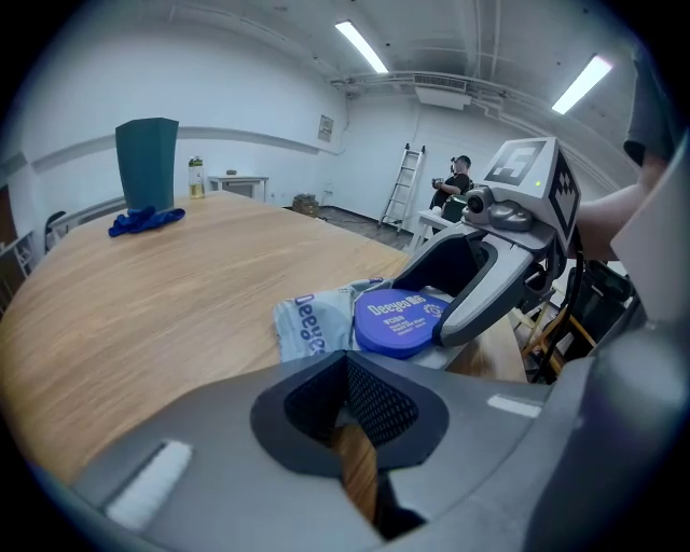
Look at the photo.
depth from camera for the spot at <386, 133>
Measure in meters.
It's roughly 2.916 meters from the lens.
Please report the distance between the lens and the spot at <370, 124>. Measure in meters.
3.007 meters or so.
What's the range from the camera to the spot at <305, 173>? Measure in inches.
The depth is 129.9 inches.
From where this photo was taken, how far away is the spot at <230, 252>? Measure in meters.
It's roughly 0.215 meters from the lens.
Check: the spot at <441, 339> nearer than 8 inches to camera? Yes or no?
yes
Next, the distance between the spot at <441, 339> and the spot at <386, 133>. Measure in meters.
Best guess: 4.292 meters.
